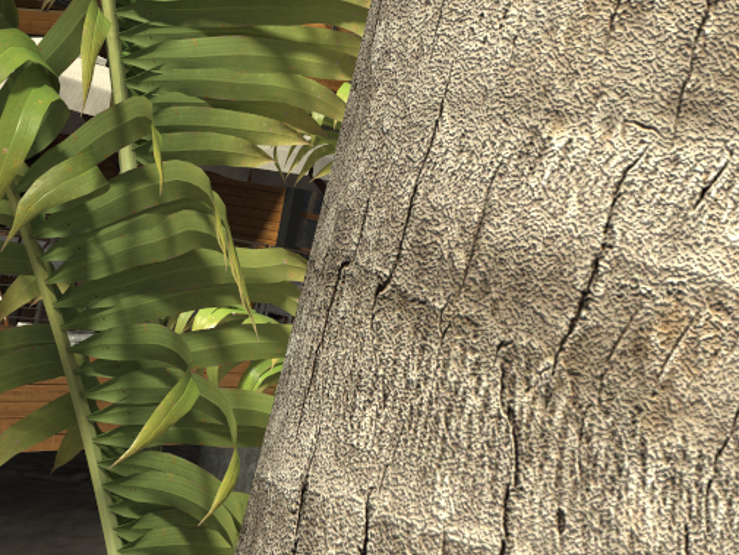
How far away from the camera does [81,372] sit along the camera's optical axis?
6.74 ft

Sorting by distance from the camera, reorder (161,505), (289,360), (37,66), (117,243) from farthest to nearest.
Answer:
1. (161,505)
2. (117,243)
3. (37,66)
4. (289,360)

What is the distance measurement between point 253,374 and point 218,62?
84.8 inches

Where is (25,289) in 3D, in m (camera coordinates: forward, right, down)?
(2.40, -0.63, 0.02)

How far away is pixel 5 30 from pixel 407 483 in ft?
4.10

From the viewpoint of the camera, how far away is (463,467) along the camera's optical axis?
0.57 metres

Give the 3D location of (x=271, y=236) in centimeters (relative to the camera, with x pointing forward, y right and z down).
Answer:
(1607, -121, -51)

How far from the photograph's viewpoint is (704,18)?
1.79 ft

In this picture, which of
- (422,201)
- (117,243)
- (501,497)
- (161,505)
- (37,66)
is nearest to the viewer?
(501,497)

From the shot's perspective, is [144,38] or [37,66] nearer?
[37,66]

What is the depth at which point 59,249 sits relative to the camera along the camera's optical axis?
78.5 inches

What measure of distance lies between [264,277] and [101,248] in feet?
0.87

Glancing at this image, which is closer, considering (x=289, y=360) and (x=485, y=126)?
(x=485, y=126)

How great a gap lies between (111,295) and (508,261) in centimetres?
152

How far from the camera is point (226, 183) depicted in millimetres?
16481

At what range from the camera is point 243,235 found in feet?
53.4

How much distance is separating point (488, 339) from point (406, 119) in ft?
0.40

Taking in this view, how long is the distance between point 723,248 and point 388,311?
6.2 inches

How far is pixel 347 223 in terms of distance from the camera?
0.65 metres

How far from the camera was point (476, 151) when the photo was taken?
23.0 inches

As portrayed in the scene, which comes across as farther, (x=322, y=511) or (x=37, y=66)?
(x=37, y=66)

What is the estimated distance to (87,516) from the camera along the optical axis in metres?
12.1

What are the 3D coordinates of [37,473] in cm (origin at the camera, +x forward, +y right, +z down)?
(1323, -332, 195)
